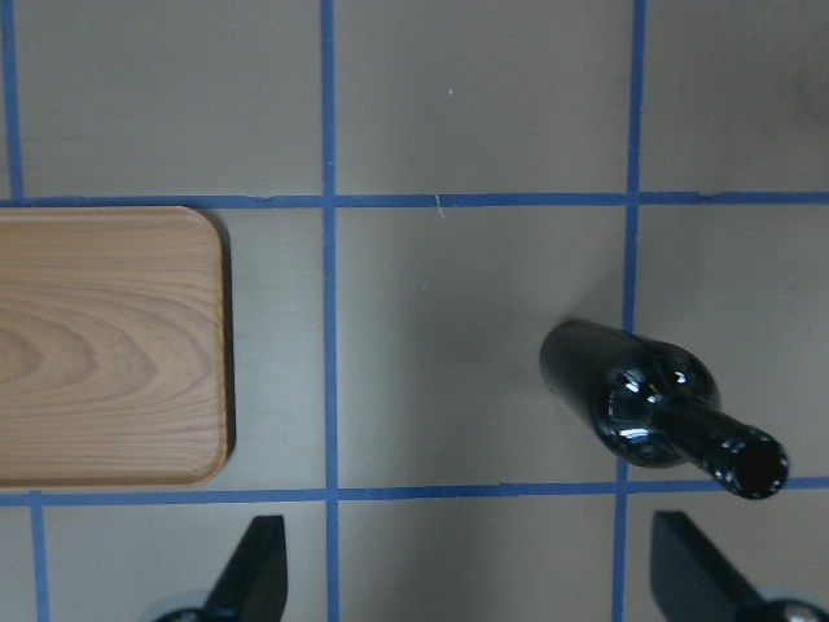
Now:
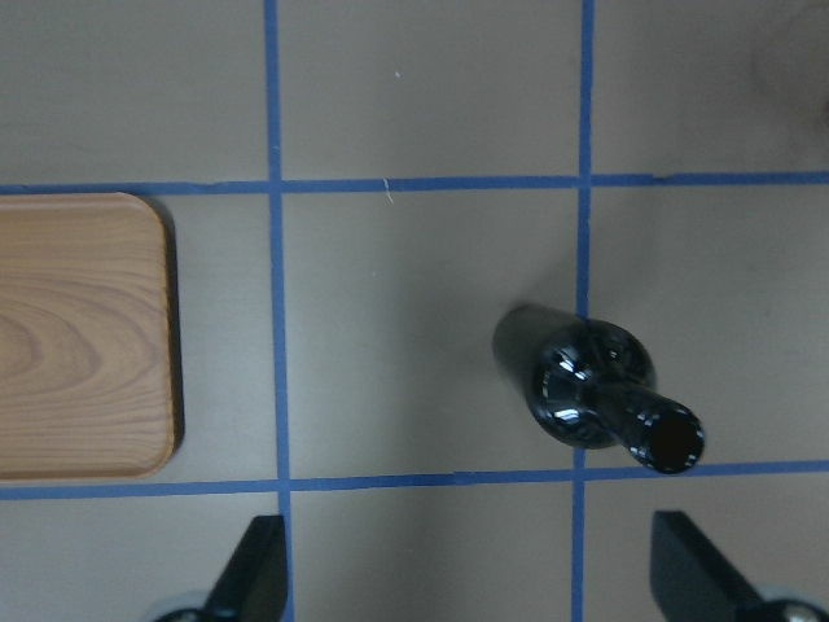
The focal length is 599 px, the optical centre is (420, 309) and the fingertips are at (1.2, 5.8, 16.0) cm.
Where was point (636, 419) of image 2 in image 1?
[721, 447]
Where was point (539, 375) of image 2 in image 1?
[604, 395]
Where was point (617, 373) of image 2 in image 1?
[685, 396]
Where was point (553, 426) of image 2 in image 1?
[616, 444]
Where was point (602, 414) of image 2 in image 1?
[674, 436]
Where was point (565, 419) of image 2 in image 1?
[629, 437]
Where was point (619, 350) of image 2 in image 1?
[683, 371]
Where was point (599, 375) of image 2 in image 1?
[669, 399]
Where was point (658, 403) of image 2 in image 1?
[740, 431]
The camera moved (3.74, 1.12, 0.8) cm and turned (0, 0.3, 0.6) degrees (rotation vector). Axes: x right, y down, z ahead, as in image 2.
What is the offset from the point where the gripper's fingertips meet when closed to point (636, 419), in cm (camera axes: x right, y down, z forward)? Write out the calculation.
Same point in image 1: (721, 447)
Lens distortion: small
Without the rotation = (721, 447) rotated by (0, -0.3, -0.6) degrees = (719, 444)
Shift in x = 719 − 636 = 83 px
Pixels from centre = 719 − 420 = 299 px
Depth = (focal length × move right − pixels from centre × move ahead) ÷ shift = (599 × 3.74 − 299 × 0.8) ÷ 83 = (2240.26 − 239.2) ÷ 83 = 2001.06 ÷ 83 = 24.1 cm
Right of the camera = (x − centre x) × depth ÷ focal length = (636 − 420) × 24.1 ÷ 599 = 8.7 cm
Down from the camera = (y − centre y) × depth ÷ focal length = (419 − 309) × 24.1 ÷ 599 = 4.4 cm
Offset = (right, down, depth) − fingertips = (8.7, 4.4, 24.1) − (1.2, 5.8, 16.0) = (7.5, -1.4, 8.1) cm
Is that point where the fingertips would close? no
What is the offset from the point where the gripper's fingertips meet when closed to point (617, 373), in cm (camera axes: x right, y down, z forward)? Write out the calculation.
Same point in image 1: (685, 396)
Lens distortion: small
Without the rotation = (685, 396) rotated by (0, -0.3, -0.6) degrees = (682, 393)
Shift in x = 682 − 617 = 65 px
Pixels from centre = 682 − 420 = 262 px
Depth = (focal length × move right − pixels from centre × move ahead) ÷ shift = (599 × 3.74 − 262 × 0.8) ÷ 65 = (2240.26 − 209.6) ÷ 65 = 2030.66 ÷ 65 = 31.2 cm
Right of the camera = (x − centre x) × depth ÷ focal length = (617 − 420) × 31.2 ÷ 599 = 10.3 cm
Down from the camera = (y − centre y) × depth ÷ focal length = (373 − 309) × 31.2 ÷ 599 = 3.3 cm
Offset = (right, down, depth) − fingertips = (10.3, 3.3, 31.2) − (1.2, 5.8, 16.0) = (9.1, -2.5, 15.2) cm
Is that point where the fingertips would close? no
